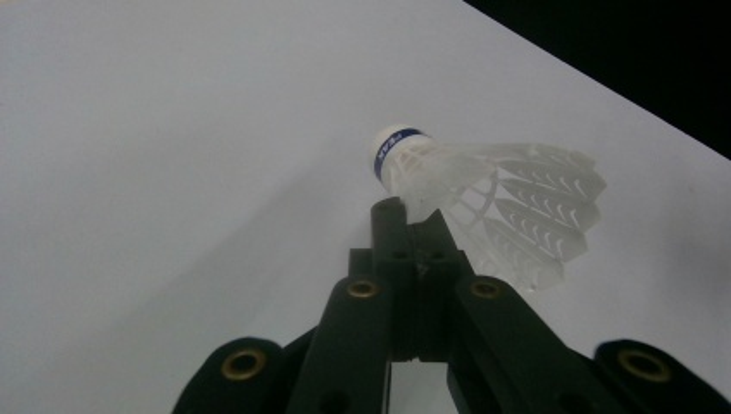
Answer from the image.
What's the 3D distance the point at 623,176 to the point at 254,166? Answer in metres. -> 0.257 metres
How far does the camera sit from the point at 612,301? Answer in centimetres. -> 20.1 centimetres
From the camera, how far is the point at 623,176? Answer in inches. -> 10.7 inches
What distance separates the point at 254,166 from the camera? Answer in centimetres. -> 18.8 centimetres
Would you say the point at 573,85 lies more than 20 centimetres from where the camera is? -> Yes
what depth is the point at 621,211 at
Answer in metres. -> 0.247 metres
